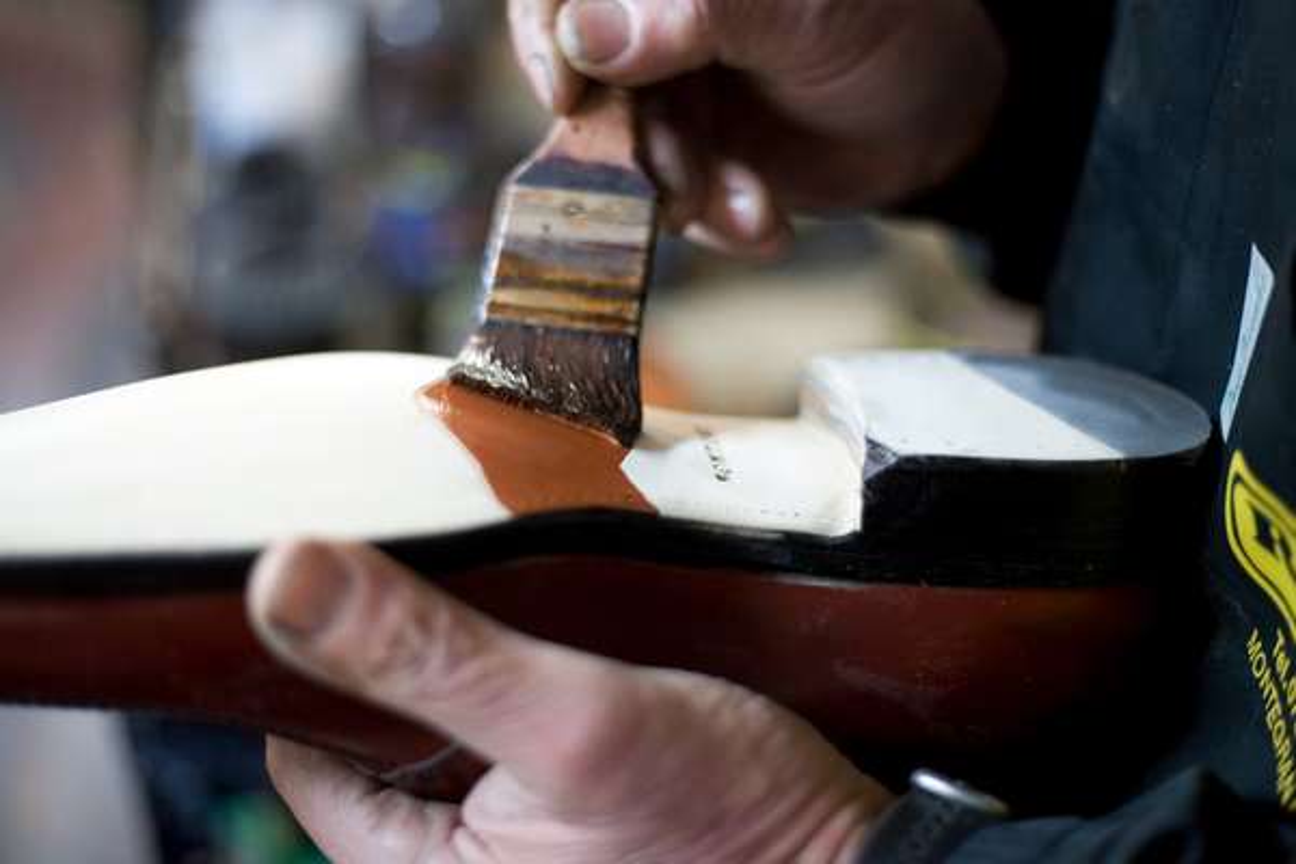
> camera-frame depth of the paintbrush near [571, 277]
The camera's distance to the paintbrush near [571, 277] comes out to 35.4 cm.
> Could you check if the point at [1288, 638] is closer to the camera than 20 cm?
no
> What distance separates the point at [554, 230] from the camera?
The distance from the camera to the point at [554, 230] is 35.6 cm.
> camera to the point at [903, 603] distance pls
From the look of it, the point at [903, 603] is 32.4 cm from the camera.
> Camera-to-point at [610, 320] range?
From the viewpoint of this photo, the point at [610, 320] is 35.4 cm away.
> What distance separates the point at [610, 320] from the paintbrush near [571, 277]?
Taking depth into account, the point at [610, 320] and the paintbrush near [571, 277] are 1.0 cm apart.
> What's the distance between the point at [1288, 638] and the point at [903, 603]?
Taking depth into account, the point at [1288, 638] and the point at [903, 603] are 6.0 cm apart.
